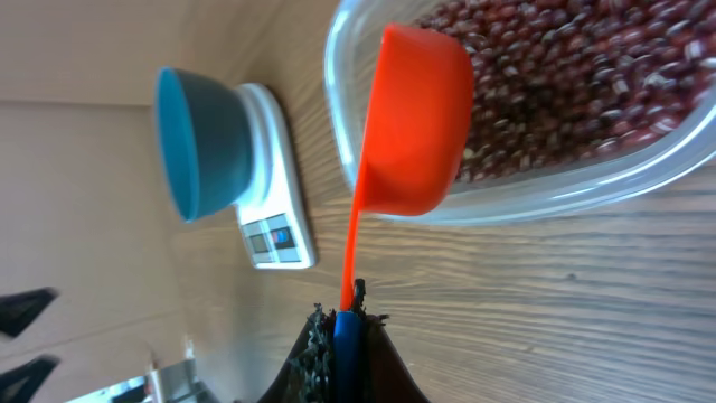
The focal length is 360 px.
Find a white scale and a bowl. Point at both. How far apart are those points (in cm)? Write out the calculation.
White scale: at (270, 206), depth ≈ 41.0 cm
Bowl: at (199, 113), depth ≈ 33.0 cm
Offset in the image plane ≈ 9.8 cm
Depth offset = 41.0 − 33.0 = 8.0 cm
Total distance = √(offset in the image plane² + depth offset²) = √(9.8² + 8.0²) = 12.7 cm
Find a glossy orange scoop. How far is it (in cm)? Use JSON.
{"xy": [421, 93], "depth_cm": 10.8}
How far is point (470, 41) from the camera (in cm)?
17.4
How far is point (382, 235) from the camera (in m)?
0.297
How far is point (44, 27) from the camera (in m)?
0.609
